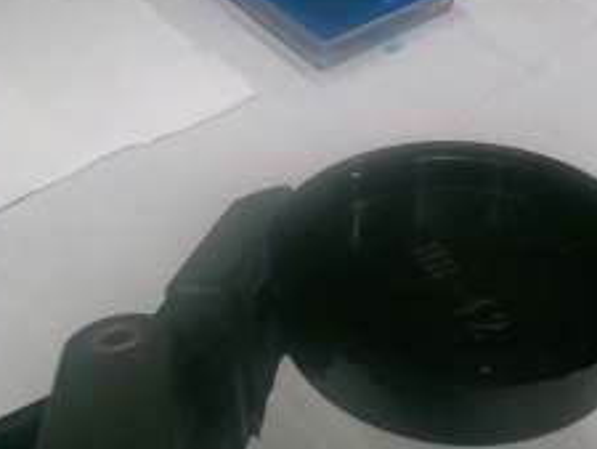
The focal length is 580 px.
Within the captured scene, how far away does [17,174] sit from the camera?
0.188m

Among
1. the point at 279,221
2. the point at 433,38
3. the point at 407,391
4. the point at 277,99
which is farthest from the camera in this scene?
the point at 433,38

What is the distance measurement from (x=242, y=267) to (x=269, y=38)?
17.9cm

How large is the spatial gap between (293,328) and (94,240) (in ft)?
0.355

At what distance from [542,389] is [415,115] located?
6.43 inches

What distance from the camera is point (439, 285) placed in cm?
9.9

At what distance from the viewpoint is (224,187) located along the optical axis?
0.627ft

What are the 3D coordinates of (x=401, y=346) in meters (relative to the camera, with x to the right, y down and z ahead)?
(0.017, 0.020, 0.091)

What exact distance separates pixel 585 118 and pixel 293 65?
125 mm

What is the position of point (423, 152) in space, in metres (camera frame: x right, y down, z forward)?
(0.025, -0.015, 0.114)

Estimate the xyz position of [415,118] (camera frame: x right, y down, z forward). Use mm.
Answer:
(46, -41, 219)

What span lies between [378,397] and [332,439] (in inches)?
2.92

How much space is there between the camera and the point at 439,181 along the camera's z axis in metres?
0.116

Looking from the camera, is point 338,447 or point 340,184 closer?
point 340,184

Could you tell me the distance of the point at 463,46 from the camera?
0.828 feet

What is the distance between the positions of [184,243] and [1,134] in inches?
2.78

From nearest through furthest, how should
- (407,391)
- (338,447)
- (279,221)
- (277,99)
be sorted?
(407,391) → (279,221) → (338,447) → (277,99)

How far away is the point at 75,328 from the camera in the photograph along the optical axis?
15.9cm

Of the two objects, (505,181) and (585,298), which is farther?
(505,181)

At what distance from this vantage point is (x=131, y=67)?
22.1 centimetres

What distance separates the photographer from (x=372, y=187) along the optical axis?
0.379 feet

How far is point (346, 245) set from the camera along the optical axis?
0.359 feet

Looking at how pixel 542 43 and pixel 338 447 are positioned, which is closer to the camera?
pixel 338 447
